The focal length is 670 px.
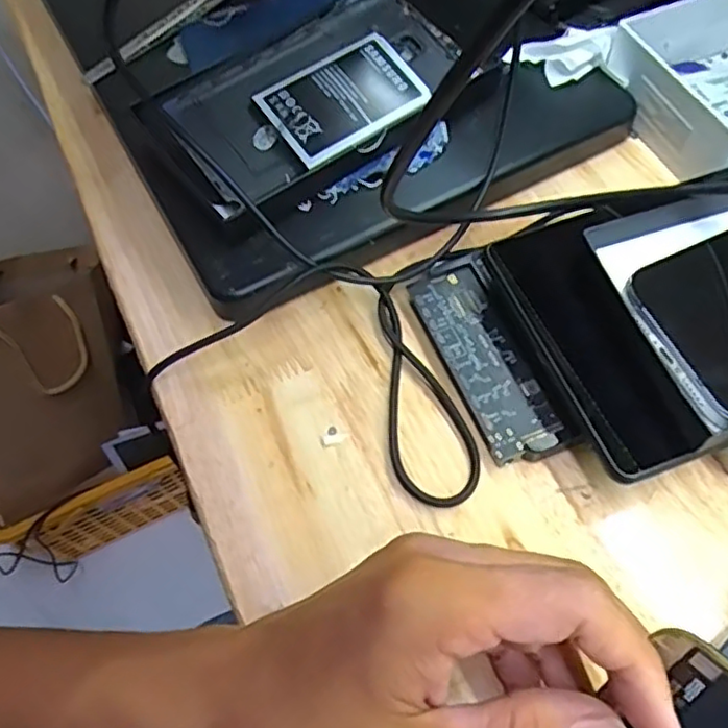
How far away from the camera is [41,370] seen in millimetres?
764

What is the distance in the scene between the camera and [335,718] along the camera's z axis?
18.3cm

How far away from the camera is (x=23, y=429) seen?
0.790 metres

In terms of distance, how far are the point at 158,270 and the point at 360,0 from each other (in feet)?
0.598

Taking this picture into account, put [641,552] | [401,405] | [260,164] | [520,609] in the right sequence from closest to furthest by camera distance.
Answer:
[520,609], [641,552], [401,405], [260,164]

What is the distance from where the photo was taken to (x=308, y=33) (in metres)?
0.360

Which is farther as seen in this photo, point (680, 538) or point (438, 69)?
point (438, 69)

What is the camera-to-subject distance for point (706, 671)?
18.3cm

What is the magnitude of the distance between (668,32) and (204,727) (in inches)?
16.22

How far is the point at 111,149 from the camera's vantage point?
401mm

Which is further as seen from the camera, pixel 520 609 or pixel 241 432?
pixel 241 432

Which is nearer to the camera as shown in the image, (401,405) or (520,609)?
(520,609)

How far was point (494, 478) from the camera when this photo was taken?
0.281 meters

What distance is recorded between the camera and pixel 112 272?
351 mm

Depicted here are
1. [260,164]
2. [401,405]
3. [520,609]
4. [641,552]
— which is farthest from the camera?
[260,164]

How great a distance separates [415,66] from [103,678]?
1.040ft

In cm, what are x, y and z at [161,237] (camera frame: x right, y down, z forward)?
(-11.1, -6.9, 36.6)

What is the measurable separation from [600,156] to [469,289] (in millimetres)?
128

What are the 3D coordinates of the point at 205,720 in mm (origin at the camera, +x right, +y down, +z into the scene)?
(-47, 106, 199)

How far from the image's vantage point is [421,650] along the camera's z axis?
174 millimetres

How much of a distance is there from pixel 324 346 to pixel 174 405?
7.5 centimetres

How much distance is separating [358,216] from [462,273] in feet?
0.193

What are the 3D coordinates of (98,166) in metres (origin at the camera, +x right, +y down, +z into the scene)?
(-0.158, -0.118, 0.397)
